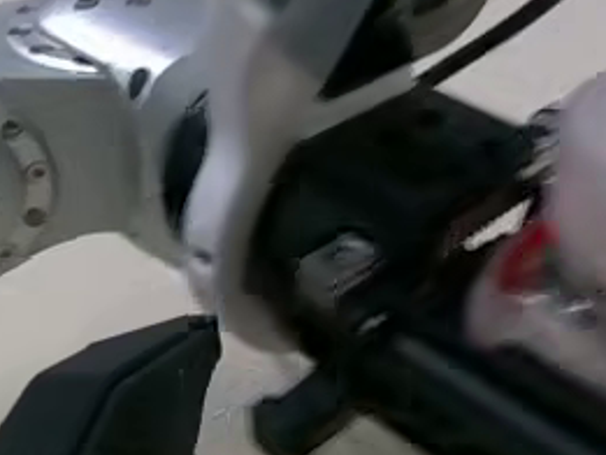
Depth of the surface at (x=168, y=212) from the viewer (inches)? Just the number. 8.8
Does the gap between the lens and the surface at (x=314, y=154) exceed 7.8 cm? Yes.
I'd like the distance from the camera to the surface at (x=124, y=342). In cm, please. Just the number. 9.0
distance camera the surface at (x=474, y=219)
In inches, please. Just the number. 6.6
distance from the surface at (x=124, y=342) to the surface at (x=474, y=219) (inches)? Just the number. 3.6
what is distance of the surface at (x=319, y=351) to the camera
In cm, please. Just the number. 17.7
